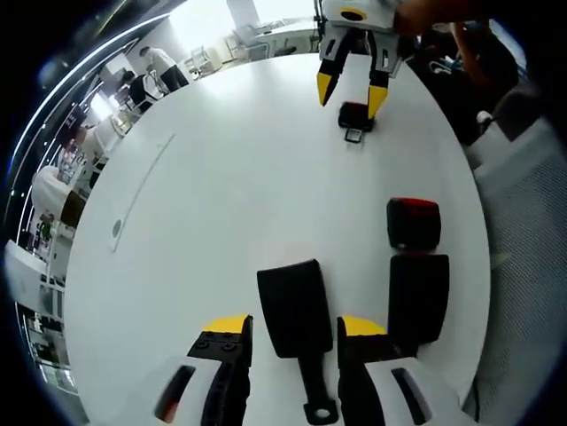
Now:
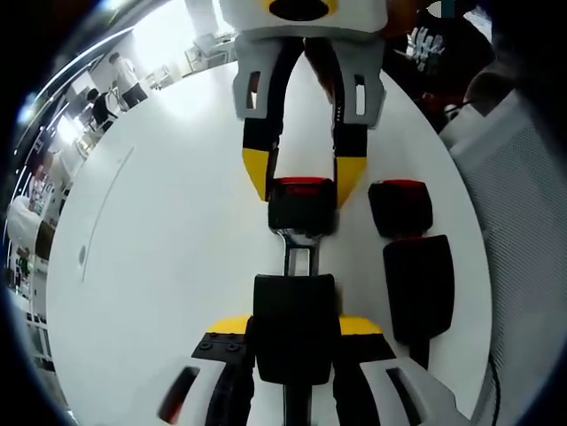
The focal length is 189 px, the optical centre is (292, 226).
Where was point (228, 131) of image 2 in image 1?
[266, 125]
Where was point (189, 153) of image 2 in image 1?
[229, 145]
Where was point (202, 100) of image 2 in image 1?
[243, 93]
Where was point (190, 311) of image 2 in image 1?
[218, 287]
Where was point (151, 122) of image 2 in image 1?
[192, 109]
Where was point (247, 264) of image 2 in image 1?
[274, 253]
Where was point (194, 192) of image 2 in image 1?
[233, 183]
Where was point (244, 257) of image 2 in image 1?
[272, 248]
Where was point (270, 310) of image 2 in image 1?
[287, 294]
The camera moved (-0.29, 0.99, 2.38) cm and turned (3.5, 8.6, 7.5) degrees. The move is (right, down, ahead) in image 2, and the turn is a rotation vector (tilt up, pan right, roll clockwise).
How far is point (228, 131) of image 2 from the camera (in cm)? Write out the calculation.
Match in image 1: (266, 125)
Lens distortion: too large to triangulate
Depth by eye ≈ 21.6 cm
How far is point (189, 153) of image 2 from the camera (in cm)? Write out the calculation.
Match in image 1: (229, 145)
Lens distortion: too large to triangulate
Depth by eye ≈ 20.7 cm
